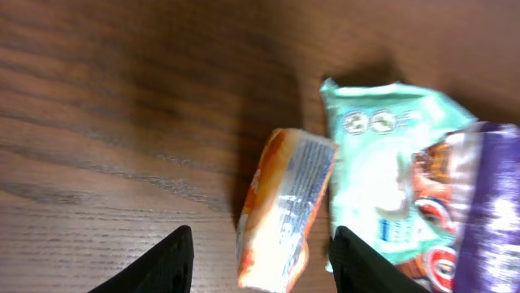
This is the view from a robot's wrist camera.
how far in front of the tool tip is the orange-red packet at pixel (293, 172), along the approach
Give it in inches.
1.1 inches.

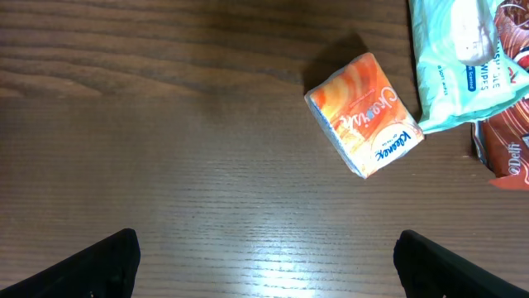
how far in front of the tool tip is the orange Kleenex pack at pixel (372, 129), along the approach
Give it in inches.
3.9 inches.

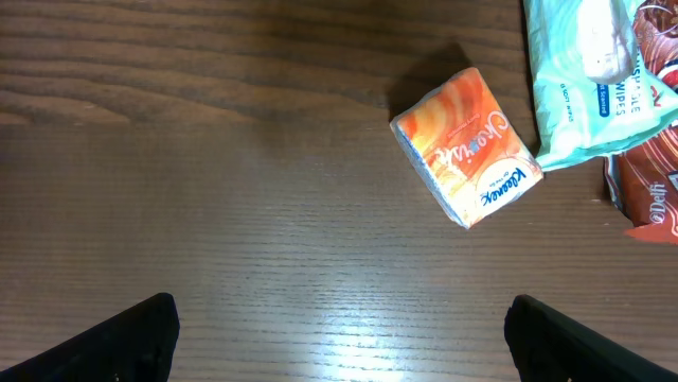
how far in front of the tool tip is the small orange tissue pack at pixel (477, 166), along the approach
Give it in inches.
3.9 inches.

